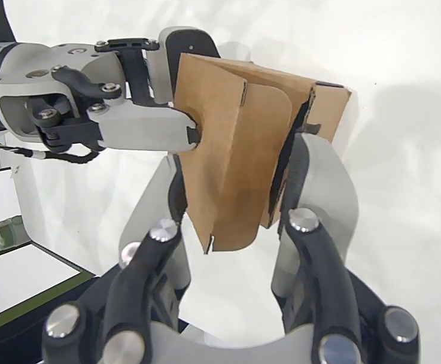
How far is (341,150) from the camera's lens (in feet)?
0.664

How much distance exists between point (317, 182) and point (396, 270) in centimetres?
16.9

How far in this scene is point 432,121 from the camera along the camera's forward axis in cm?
16.5

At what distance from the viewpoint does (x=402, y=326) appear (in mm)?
66

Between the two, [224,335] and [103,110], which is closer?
[103,110]

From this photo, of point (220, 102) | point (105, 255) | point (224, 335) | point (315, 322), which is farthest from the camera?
point (105, 255)

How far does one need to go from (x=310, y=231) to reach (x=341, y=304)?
2.1 cm

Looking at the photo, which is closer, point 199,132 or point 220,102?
point 220,102

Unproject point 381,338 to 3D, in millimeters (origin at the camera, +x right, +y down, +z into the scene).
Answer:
(37, 36, 65)

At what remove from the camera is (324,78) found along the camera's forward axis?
0.638ft

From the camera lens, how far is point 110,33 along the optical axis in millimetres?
304

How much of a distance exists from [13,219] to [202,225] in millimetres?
876

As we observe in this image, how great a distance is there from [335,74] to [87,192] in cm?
36.4

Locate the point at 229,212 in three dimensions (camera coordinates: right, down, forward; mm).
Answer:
(3, 15, 147)

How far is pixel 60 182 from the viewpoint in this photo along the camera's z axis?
0.454m

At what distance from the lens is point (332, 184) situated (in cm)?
8.4

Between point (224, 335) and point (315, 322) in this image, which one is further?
point (224, 335)

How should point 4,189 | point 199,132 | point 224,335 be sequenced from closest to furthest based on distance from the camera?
1. point 199,132
2. point 224,335
3. point 4,189

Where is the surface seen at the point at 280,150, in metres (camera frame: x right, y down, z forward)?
(0.028, -0.015, 0.138)

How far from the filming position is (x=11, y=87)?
15.0cm

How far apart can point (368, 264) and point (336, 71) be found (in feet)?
0.484

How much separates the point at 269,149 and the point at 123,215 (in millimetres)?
294

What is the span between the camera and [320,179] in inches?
3.32
